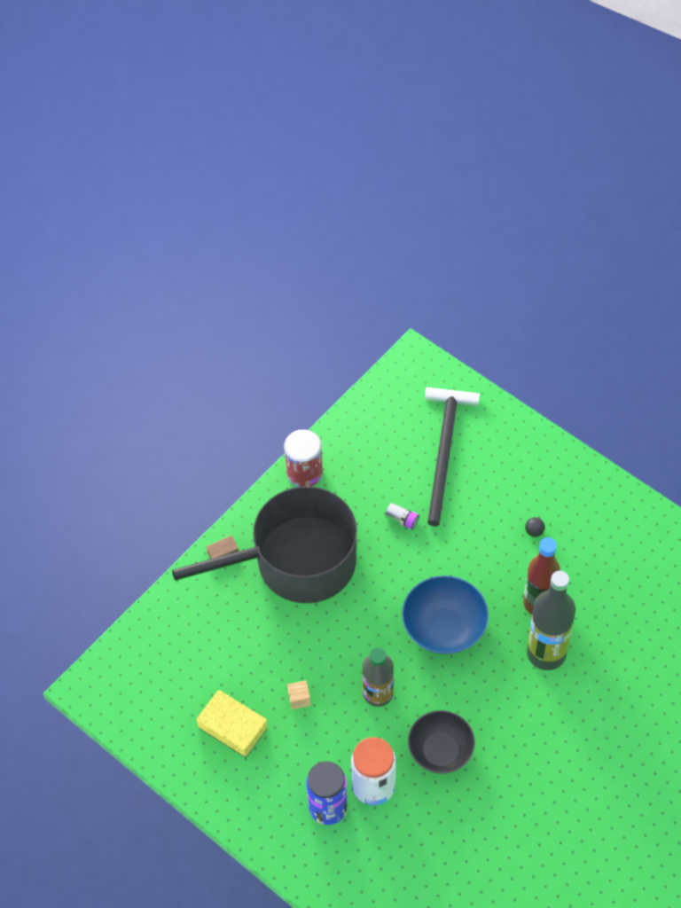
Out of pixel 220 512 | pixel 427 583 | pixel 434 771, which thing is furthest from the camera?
pixel 220 512

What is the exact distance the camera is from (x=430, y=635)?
3.31 metres

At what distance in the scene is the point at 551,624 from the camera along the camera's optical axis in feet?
10.22

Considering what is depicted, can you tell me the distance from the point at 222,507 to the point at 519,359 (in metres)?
0.90

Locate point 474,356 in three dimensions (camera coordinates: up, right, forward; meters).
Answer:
(0.259, 0.359, 4.626)

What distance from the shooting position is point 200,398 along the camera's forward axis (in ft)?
15.01

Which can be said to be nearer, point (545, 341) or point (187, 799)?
point (187, 799)

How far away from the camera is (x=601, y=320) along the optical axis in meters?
4.68

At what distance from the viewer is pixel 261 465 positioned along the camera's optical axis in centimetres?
446.0

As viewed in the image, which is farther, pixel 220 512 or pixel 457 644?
pixel 220 512

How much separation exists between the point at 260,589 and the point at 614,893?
88.2 centimetres

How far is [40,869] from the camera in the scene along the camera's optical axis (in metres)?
3.91

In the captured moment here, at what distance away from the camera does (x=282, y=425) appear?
14.845 ft

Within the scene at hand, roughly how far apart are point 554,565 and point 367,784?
53.4 cm

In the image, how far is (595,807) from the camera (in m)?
3.13

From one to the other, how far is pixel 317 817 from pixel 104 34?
2996 mm

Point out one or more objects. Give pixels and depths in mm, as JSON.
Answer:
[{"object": "can", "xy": [303, 458], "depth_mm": 3406}, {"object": "bottle", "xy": [540, 573], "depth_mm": 3205}]

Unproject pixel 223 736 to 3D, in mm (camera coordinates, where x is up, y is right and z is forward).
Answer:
(-518, -215, 3177)
